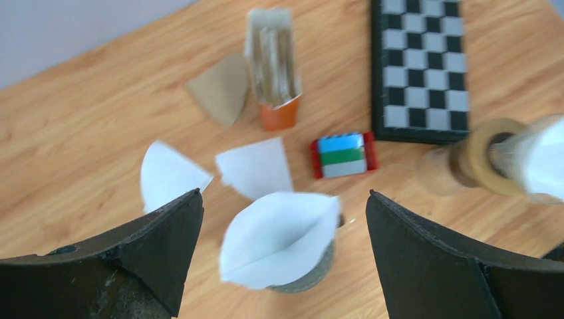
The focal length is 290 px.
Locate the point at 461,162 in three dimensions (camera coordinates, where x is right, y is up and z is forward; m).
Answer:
(0.228, 0.000, 0.373)

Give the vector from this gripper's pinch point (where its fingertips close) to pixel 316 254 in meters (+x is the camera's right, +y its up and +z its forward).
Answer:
(0.027, -0.066, 0.108)

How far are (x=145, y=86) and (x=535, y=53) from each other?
28.96 inches

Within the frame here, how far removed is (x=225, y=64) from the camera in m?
0.515

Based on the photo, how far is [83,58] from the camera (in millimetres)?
508

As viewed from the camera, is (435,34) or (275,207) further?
(435,34)

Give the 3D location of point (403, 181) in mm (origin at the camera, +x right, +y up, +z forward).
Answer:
(199, -32, 491)

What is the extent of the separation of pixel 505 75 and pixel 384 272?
59.7cm

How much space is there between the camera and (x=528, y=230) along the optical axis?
484 mm

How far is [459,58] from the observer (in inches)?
19.65

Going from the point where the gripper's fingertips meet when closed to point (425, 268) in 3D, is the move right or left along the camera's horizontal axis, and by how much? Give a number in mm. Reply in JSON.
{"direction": "right", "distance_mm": 44}

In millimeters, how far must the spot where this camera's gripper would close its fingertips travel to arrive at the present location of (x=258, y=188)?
332

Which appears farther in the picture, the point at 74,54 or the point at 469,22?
the point at 469,22

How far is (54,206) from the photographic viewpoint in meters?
0.457

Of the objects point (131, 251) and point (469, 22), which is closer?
point (131, 251)

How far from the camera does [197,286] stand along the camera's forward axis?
445mm

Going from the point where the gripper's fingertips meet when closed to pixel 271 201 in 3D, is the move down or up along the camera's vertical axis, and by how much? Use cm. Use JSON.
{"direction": "down", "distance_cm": 2.1}

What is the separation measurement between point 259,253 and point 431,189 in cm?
33.6

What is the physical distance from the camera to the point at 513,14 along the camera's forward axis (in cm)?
56.6

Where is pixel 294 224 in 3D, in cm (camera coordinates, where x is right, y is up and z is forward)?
(0.7, -6.3, 29.0)

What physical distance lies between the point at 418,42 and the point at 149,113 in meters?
0.483

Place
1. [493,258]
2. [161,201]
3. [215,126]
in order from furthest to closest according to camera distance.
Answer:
[215,126]
[161,201]
[493,258]

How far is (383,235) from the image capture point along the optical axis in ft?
0.402

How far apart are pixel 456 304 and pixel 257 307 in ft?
1.397

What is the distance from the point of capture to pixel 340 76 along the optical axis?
0.523 m

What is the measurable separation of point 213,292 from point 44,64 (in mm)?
483

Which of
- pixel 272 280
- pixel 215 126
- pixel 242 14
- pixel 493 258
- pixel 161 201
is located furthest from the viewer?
pixel 242 14
